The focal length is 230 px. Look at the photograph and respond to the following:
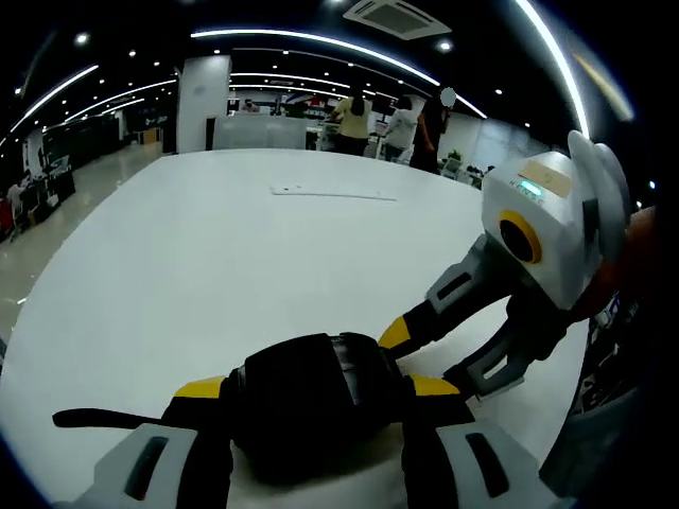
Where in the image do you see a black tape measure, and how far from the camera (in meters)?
[314,408], 0.067 meters

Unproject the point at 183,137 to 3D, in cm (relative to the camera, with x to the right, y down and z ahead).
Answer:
(-371.8, -343.1, 420.4)

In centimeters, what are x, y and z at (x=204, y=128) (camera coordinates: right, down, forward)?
(-319.0, -367.6, 438.9)

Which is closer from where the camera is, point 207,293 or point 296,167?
point 207,293

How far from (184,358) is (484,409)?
0.861 feet

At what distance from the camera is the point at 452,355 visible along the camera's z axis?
186 mm

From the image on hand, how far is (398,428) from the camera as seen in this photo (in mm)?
127

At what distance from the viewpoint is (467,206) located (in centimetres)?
69.7

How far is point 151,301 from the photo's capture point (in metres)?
0.17

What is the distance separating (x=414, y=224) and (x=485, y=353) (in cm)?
35.4

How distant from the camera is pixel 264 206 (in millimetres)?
373

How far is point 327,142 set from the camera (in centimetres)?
323.8

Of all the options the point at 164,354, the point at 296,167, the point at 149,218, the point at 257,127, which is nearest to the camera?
the point at 164,354

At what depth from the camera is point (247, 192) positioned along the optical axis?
41.7 centimetres

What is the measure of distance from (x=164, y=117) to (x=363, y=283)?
6.62m

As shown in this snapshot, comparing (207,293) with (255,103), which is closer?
(207,293)

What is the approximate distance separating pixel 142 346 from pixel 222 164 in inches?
24.42

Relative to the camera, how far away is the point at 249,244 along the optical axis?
0.908 ft
